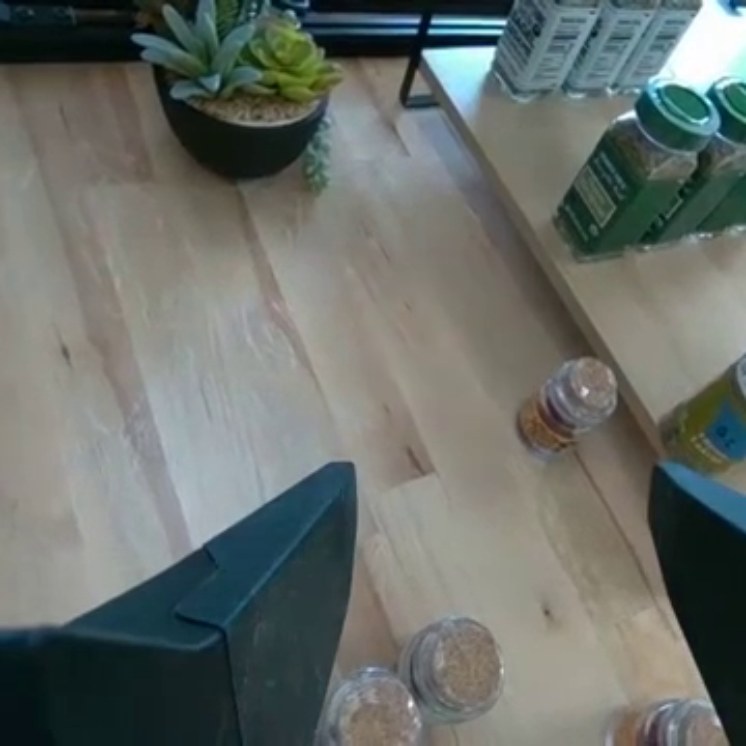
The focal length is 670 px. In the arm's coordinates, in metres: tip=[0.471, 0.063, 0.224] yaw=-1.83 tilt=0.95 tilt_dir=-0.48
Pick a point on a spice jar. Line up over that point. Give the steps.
Spice jar: pixel (570, 405)
Spot straight below the gripper: (316, 679)
Error right in the picture ~ 0.115 m
Error up in the picture ~ 0.132 m
Picture right, in the arm's axes = (cos(yaw), sin(yaw)) = (cos(-1.83), sin(-1.83)) = (-0.256, -0.967)
Picture up, in the arm's axes = (-sin(yaw), cos(yaw)) = (0.967, -0.256)
Move = error right * picture right + error up * picture up = 0.115 * (-0.256, -0.967) + 0.132 * (0.967, -0.256) = (0.098, -0.145) m
New position = tip + move = (0.471, 0.063) + (0.098, -0.145) = (0.569, -0.082) m
Length of the move = sqrt(0.098**2 + (-0.145)**2) = 0.175 m
Lined up to begin with (within 0.02 m)? 0.175 >= 0.02, so no
